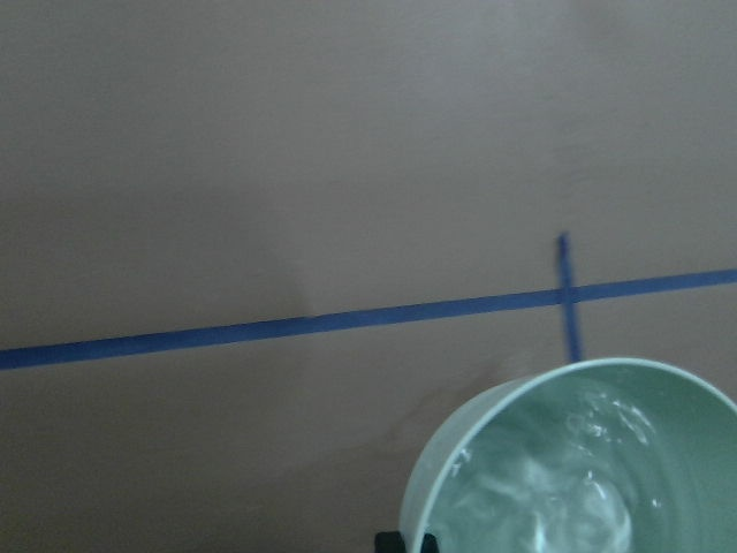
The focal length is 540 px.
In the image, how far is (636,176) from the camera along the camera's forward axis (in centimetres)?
35.4

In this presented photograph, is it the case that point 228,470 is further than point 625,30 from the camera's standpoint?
No

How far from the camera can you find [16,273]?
0.265 m

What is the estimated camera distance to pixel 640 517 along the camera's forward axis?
0.215m

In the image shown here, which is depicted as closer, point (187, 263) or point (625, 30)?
point (187, 263)

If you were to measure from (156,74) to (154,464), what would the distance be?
205mm

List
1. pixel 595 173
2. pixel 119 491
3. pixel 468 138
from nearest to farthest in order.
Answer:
1. pixel 119 491
2. pixel 468 138
3. pixel 595 173

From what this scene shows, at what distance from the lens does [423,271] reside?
31.6cm

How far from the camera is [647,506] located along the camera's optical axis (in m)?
0.213

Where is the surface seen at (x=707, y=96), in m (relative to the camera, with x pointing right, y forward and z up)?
(0.234, 0.369, 0.127)

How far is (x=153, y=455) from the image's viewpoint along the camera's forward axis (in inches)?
10.99

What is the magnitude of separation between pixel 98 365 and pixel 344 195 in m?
0.158

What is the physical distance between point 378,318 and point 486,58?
0.173 meters

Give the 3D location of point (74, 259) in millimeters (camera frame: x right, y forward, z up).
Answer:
(-149, 271, 10)

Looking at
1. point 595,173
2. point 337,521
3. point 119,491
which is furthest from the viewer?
point 595,173

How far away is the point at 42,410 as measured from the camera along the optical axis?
26.7cm

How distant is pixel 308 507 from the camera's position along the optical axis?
0.297 m

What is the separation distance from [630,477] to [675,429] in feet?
0.091

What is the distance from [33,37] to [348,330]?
0.220 metres

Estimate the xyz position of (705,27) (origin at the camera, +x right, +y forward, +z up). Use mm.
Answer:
(234, 369, 176)

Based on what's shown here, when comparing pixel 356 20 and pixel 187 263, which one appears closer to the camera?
pixel 187 263

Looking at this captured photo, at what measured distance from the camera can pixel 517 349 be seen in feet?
1.085

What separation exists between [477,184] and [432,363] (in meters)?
0.111
